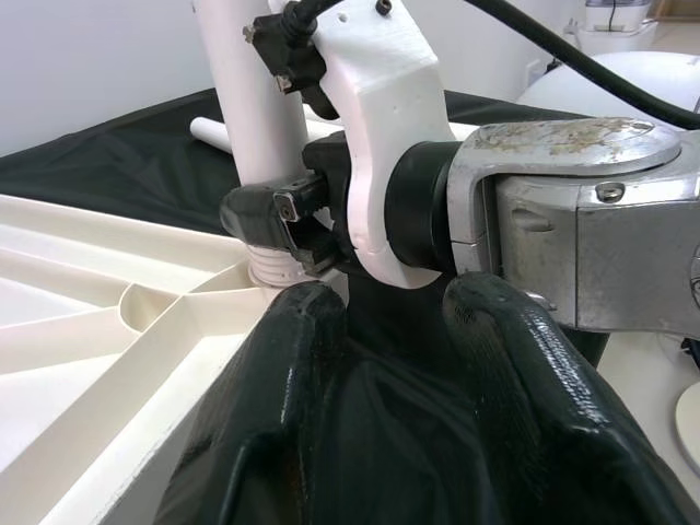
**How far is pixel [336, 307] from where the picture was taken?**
Its depth is about 3.6 inches.

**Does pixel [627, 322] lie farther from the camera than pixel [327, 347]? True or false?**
true

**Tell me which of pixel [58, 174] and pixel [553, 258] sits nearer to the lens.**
I'd say pixel [553, 258].

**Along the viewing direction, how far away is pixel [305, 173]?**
Pixel [305, 173] sits about 8.1 inches away.

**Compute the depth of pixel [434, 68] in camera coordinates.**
5.9 inches or so.

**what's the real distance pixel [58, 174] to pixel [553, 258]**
That's roughly 20.1 inches.

